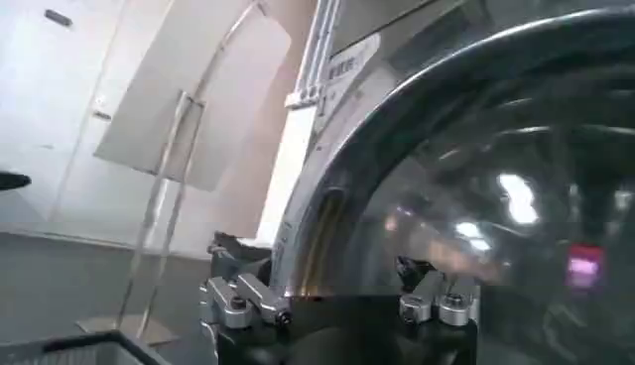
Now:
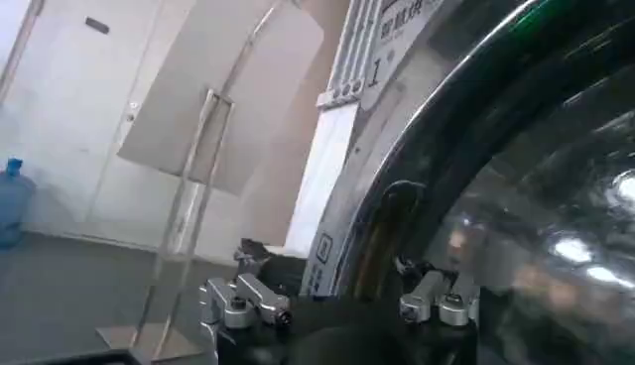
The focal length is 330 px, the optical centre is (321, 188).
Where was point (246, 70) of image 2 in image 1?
[218, 74]
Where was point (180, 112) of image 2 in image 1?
[155, 114]
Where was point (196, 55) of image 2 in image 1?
[170, 59]
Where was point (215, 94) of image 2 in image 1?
[189, 97]
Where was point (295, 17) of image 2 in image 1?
[264, 24]
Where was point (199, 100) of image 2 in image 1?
[174, 101]
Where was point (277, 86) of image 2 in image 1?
[247, 89]
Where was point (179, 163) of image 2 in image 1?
[154, 162]
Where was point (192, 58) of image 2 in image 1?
[167, 62]
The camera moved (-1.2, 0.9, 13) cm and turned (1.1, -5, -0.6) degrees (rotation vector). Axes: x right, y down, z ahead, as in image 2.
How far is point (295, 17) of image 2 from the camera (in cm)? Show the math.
Match in image 1: (264, 24)
Lens distortion: small
Corrected for the turn = (264, 24) rotated by (-1.1, 5, 0.6) degrees = (295, 33)
Shift in y = 33 − 17 = 16 px
Pixels from centre = 33 − 188 = -155 px
Depth = (focal length × move down − pixels from centre × move ahead) / shift = (330 × 0.9 − (-155) × 13) / 16 = (297 − (-2015)) / 16 = 2312 / 16 = 144.5 cm
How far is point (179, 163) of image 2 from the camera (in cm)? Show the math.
Match in image 1: (154, 162)
Lens distortion: small
Corrected for the turn = (154, 162) rotated by (-1.1, 5, 0.6) degrees = (189, 168)
Shift in x = 189 − 179 = 10 px
Pixels from centre = 189 − 321 = -132 px
Depth = (focal length × move right − pixels from centre × move ahead) / shift = (330 × (-1.2) − (-132) × 13) / 10 = (-396 − (-1716)) / 10 = 1320 / 10 = 132.0 cm
